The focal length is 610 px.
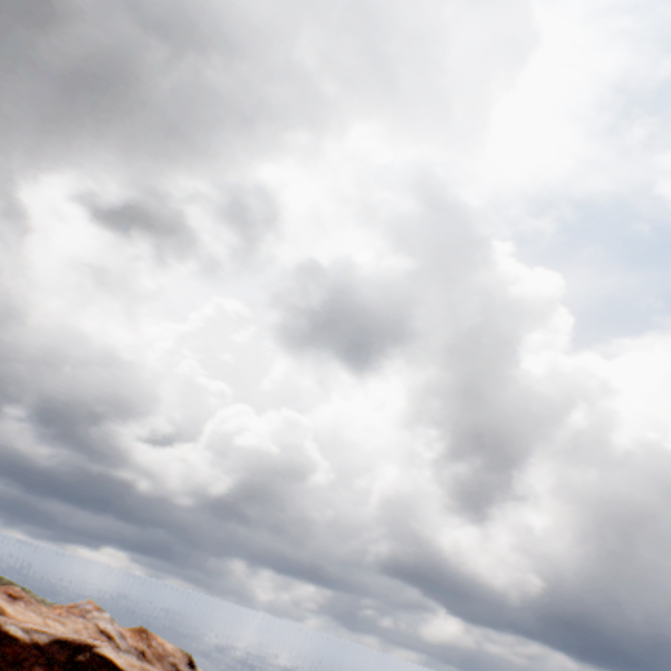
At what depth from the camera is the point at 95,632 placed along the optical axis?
38.9 m

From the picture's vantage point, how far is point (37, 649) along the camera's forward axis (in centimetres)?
2973

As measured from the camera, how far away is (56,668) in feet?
96.2

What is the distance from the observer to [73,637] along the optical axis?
30.7 meters

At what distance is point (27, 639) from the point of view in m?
29.9

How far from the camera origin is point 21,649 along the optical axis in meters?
29.5

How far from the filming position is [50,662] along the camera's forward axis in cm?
2944
